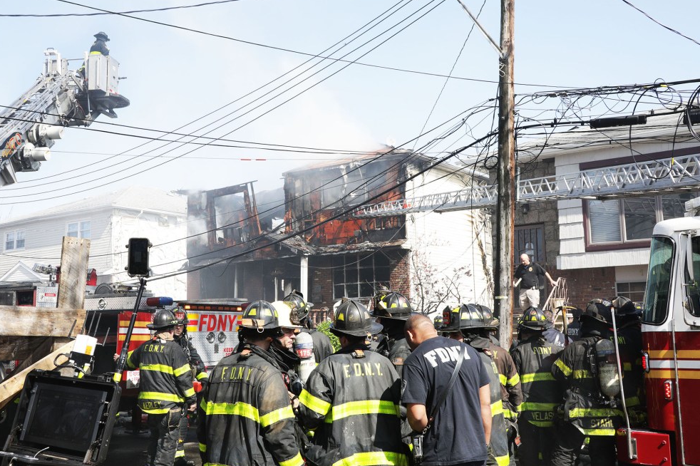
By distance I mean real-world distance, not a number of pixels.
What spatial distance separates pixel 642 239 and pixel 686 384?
16.1m

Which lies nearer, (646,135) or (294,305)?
(294,305)

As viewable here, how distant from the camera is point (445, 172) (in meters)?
25.6

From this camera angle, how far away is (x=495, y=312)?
1003cm

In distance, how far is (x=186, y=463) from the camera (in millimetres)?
9234

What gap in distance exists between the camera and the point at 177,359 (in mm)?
7449

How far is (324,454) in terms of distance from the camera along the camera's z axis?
160 inches

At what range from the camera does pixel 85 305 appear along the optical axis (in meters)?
12.9

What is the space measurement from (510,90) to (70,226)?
30.6 meters

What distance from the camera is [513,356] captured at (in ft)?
23.6

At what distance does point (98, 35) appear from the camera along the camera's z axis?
25719 millimetres

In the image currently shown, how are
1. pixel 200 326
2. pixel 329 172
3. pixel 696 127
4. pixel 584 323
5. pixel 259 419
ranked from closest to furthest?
pixel 259 419 → pixel 584 323 → pixel 200 326 → pixel 696 127 → pixel 329 172

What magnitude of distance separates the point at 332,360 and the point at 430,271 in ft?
65.2

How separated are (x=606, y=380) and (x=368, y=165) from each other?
63.4 ft

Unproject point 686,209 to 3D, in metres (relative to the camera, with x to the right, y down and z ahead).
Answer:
(3.70, -0.25, 6.75)

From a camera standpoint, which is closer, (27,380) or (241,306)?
(27,380)

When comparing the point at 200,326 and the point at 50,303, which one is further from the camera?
the point at 50,303

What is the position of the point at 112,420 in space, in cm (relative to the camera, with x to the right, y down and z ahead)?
(-163, 129, 421)

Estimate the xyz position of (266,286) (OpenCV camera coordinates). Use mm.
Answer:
(-3768, 2422, 27594)

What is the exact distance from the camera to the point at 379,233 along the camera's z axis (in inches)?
941

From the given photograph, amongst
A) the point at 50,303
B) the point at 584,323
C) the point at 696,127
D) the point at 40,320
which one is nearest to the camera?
the point at 40,320

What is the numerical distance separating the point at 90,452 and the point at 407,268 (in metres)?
19.7

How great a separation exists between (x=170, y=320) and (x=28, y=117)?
1807 cm
